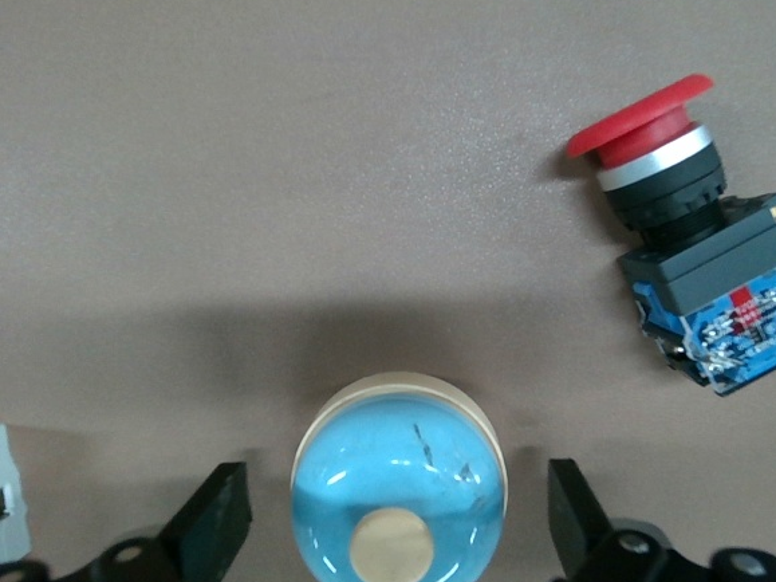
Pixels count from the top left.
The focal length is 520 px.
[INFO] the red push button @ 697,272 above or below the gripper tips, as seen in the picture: above
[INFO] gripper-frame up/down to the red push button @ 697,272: 6.6 cm up
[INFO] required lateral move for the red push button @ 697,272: right
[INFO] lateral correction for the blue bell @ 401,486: 0.3 cm to the right
